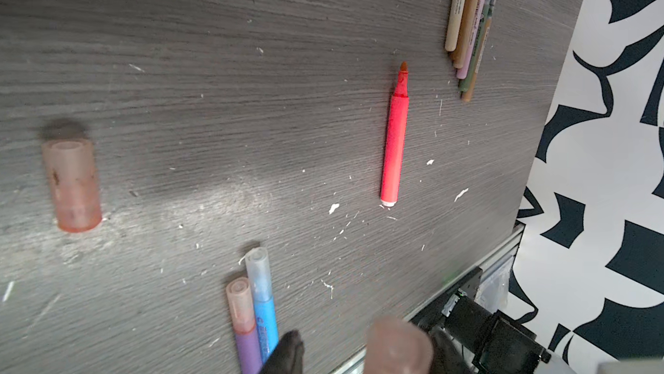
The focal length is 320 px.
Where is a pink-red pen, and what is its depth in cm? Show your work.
Pixel: (400, 96)
Edge pixels: (387, 206), (404, 62)
Span in pixels = sqrt((404 - 387)**2 + (206 - 62)**2) = 145 px
True span ~ 12.0 cm
Depth = focal length * true span / span in pixels = 320 * 12.0 / 145 = 26.5 cm
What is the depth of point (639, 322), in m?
0.600
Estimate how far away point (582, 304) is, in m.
0.663
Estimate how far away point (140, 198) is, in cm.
16.4
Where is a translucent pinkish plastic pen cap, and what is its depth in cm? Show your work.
Pixel: (73, 181)
Edge pixels: (66, 139), (81, 231)
Span in pixels = sqrt((81 - 66)**2 + (231 - 139)**2) = 93 px
True span ~ 3.7 cm
Depth = focal length * true span / span in pixels = 320 * 3.7 / 93 = 12.7 cm
